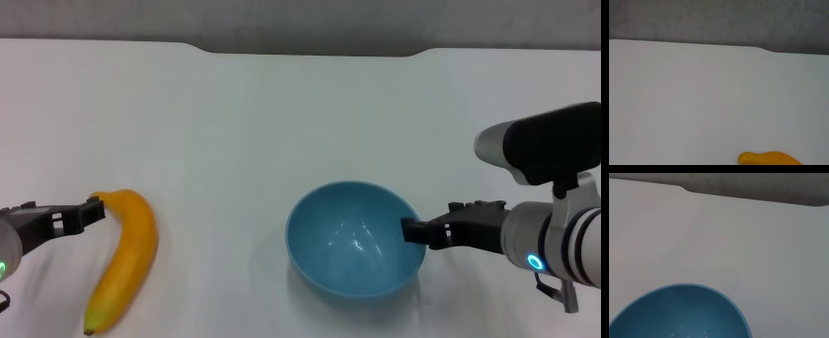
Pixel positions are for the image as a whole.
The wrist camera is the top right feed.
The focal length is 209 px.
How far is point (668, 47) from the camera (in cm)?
51.4
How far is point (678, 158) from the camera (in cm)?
27.9
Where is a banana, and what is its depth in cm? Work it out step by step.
Pixel: (770, 158)
Edges: (737, 158), (794, 158)
Apparent span = 794 - 737 = 57 px
Actual span: about 7.0 cm
Distance from the camera = focal length * actual span / apparent span = 209 * 7.0 / 57 = 25.7 cm
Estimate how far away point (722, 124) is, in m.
0.329
